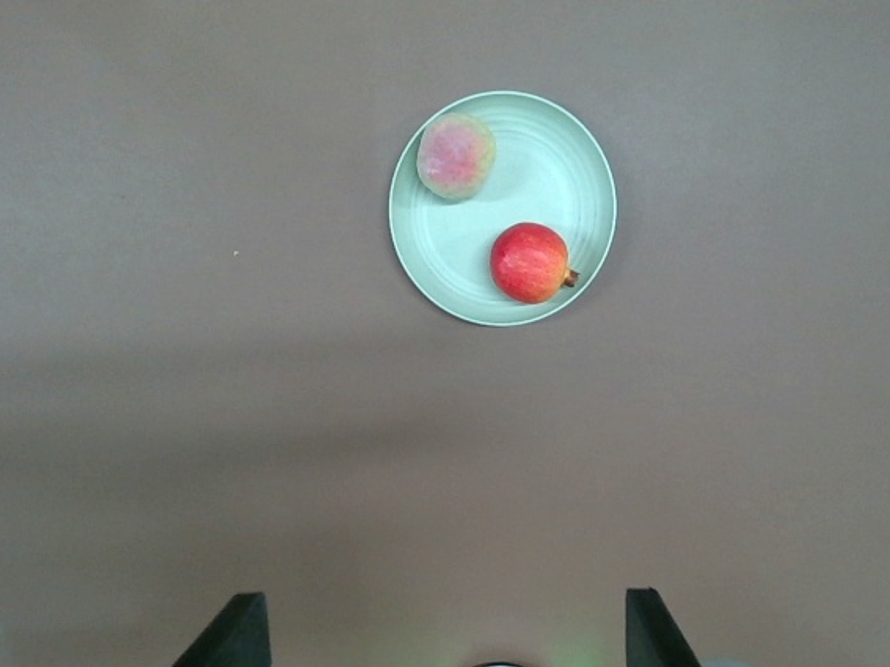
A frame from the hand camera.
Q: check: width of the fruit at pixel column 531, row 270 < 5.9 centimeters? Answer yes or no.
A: No.
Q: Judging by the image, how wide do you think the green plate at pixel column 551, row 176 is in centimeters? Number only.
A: 22.3
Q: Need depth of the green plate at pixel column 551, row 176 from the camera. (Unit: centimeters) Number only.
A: 60.4
